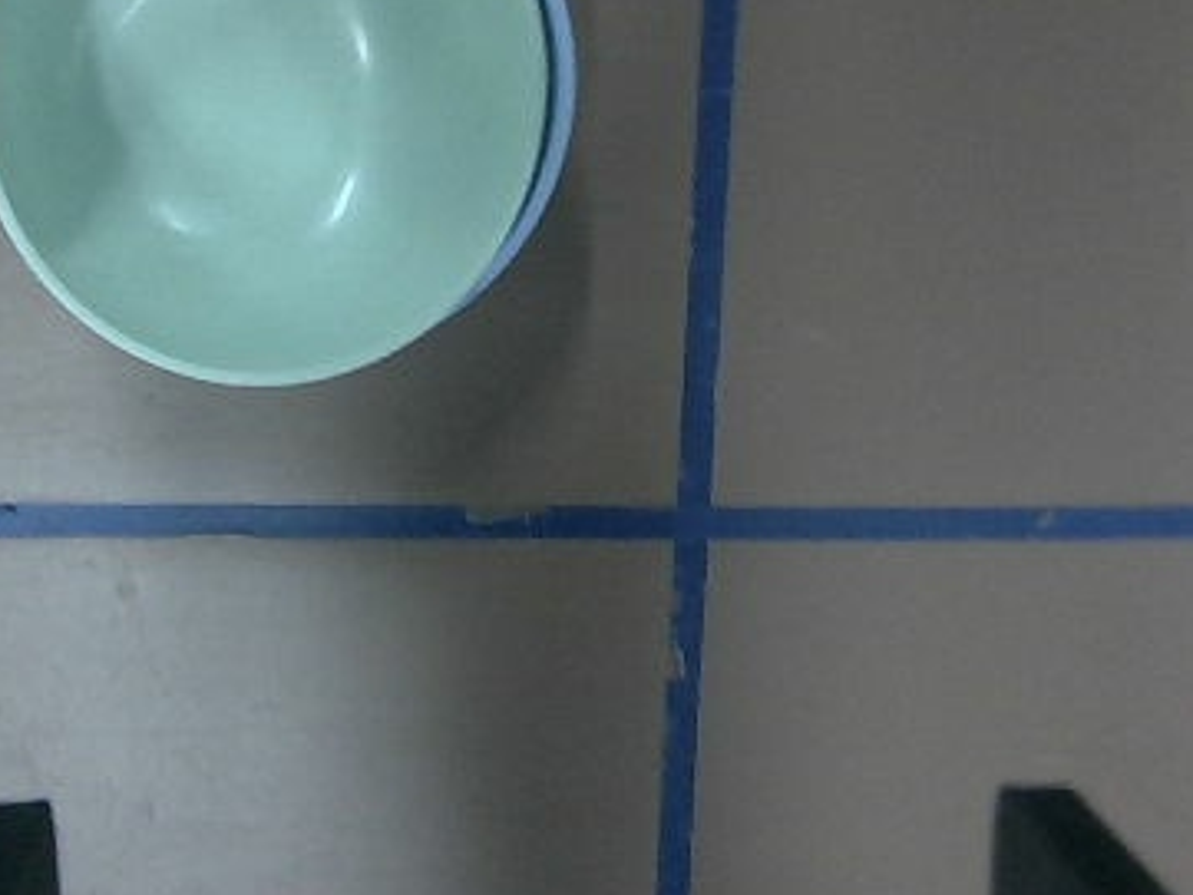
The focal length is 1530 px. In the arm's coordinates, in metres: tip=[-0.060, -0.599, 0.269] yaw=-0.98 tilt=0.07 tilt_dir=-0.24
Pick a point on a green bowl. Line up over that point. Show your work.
Green bowl: pixel (259, 44)
Going straight down, the gripper lands at: (398, 424)
Offset right in the picture ≈ -0.035 m
Offset up in the picture ≈ 0.104 m
Picture right, in the arm's axes = (cos(yaw), sin(yaw)) = (cos(-0.98), sin(-0.98)) = (0.557, -0.830)
Picture up, in the arm's axes = (-sin(yaw), cos(yaw)) = (0.830, 0.557)
Move = offset right × picture right + offset up × picture up = -0.035 × (0.557, -0.830) + 0.104 × (0.830, 0.557) = (0.067, 0.087) m
Target = tip + move = (-0.060, -0.599) + (0.067, 0.087) = (0.007, -0.512) m
Length of the move = √(0.067² + 0.087²) = 0.110 m
Lined up before moving (within 0.02 m)? 0.110 ≥ 0.02, so no
